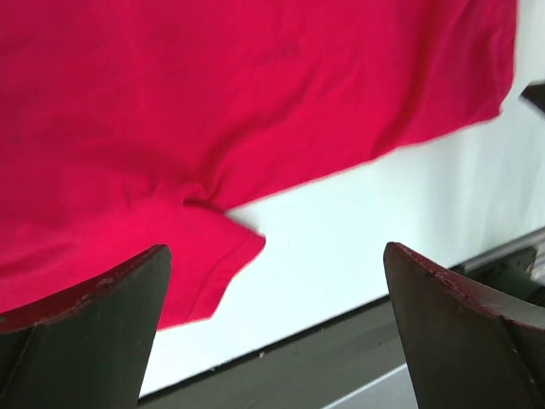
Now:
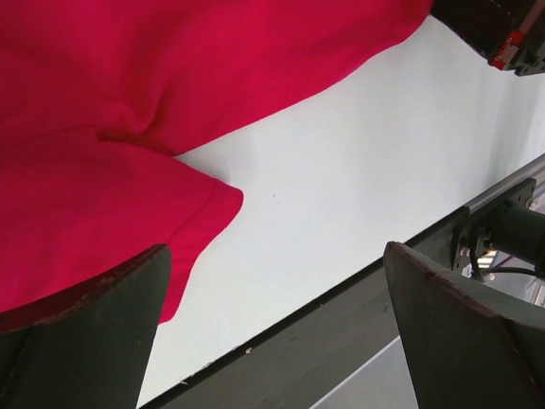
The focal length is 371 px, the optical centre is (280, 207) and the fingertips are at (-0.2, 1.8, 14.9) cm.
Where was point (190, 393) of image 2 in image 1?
[214, 379]
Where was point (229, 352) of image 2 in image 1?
[248, 353]
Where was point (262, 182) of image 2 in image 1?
[282, 233]
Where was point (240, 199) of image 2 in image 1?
[263, 243]
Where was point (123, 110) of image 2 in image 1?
[196, 186]
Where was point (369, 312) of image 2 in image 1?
[365, 344]
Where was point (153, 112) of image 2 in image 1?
[215, 186]
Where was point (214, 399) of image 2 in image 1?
[232, 387]
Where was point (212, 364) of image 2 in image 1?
[234, 359]
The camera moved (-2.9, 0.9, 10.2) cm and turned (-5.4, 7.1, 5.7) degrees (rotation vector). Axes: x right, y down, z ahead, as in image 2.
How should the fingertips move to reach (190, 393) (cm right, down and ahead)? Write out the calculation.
In image 1: (214, 379)
Lens distortion: small
Without the rotation = (214, 379) rotated by (5.4, -7.1, -5.7) degrees = (185, 350)
Disparity in y = 350 - 393 = -43 px
Pixels from centre = 350 - 207 = 143 px
Depth = (focal length * move down - pixels from centre * move ahead) / disparity = (371 * 0.9 - 143 * 10.2) / (-43) = (333.9 - 1458.6) / (-43) = -1124.7 / (-43) = 26.2 cm
Right of the camera = (x - centre x) * depth / focal length = (190 - 280) * 26.2 / 371 = -6.4 cm
Down from the camera = (y - centre y) * depth / focal length = (393 - 207) * 26.2 / 371 = 13.1 cm
From the fingertips = (right, down, depth) - fingertips = (-6.4, 13.1, 26.2) - (-0.2, 1.8, 14.9) = (-6.2, 11.3, 11.3) cm
Would the fingertips close on that exact spot? no
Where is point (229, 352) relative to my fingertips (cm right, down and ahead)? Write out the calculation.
In image 1: (248, 353)
Lens distortion: small
Without the rotation = (248, 353) rotated by (5.4, -7.1, -5.7) degrees = (216, 321)
Disparity in y = 321 - 352 = -31 px
Pixels from centre = 321 - 207 = 114 px
Depth = (focal length * move down - pixels from centre * move ahead) / disparity = (371 * 0.9 - 114 * 10.2) / (-31) = (333.9 - 1162.8) / (-31) = -828.9 / (-31) = 26.7 cm
Right of the camera = (x - centre x) * depth / focal length = (229 - 280) * 26.7 / 371 = -3.7 cm
Down from the camera = (y - centre y) * depth / focal length = (352 - 207) * 26.7 / 371 = 10.4 cm
From the fingertips = (right, down, depth) - fingertips = (-3.7, 10.4, 26.7) - (-0.2, 1.8, 14.9) = (-3.5, 8.6, 11.8) cm
Would the fingertips close on that exact spot? no
